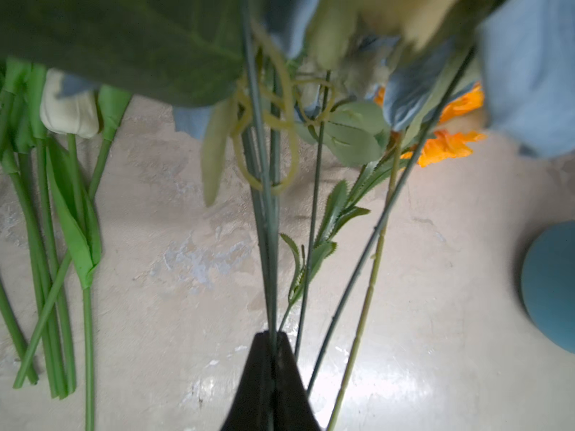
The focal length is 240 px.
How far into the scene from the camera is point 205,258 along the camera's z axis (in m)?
0.187

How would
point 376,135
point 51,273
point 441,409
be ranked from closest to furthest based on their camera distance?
1. point 376,135
2. point 51,273
3. point 441,409

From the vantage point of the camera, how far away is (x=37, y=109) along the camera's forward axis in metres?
0.152

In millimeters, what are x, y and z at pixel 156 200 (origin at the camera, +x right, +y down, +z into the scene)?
(-104, -11, 183)

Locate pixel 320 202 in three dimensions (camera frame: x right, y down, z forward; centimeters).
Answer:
(2.6, -1.0, 20.0)

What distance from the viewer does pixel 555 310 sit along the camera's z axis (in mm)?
192

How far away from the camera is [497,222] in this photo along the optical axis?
0.221 m

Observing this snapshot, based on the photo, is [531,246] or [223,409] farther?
[531,246]

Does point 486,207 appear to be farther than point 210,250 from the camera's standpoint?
Yes

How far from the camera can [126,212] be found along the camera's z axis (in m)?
0.180

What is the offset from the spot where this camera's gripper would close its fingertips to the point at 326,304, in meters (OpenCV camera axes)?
(0.038, 0.019, 0.103)

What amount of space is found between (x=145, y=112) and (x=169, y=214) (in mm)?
79

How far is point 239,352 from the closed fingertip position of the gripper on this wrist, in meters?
0.110

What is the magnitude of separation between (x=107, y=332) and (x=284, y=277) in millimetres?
139

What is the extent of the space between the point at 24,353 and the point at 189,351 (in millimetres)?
115

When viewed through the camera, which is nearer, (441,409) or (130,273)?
(130,273)

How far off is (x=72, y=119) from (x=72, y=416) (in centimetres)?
20.2

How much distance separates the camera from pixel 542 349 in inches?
8.76

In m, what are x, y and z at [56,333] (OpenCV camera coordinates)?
(-0.171, 0.081, 0.167)

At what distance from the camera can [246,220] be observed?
0.192 meters

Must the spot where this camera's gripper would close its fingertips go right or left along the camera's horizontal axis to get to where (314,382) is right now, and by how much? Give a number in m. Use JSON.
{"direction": "right", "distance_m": 0.028}

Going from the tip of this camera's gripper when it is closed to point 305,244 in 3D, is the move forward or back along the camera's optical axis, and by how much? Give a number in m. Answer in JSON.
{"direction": "forward", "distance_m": 0.102}

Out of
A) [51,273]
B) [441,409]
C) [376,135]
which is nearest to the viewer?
[376,135]

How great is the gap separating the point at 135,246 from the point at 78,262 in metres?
0.037

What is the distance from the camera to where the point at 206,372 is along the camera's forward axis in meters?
0.185

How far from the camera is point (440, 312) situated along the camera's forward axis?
212 mm
